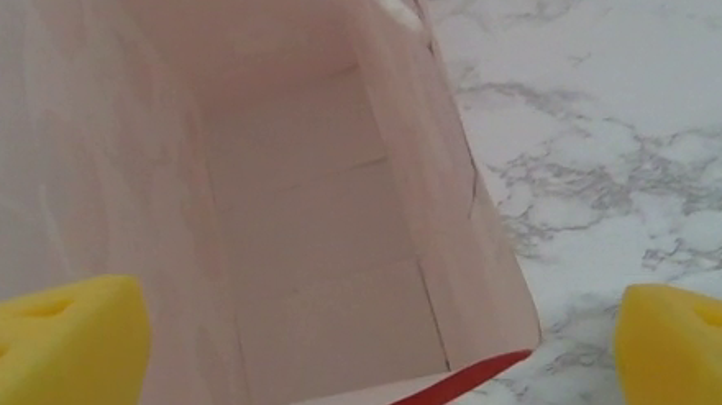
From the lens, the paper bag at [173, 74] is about 370 millimeters away.
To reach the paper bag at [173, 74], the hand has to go left.
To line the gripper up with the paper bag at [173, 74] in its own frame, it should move 123 millimeters to the left and 90 millimeters down.
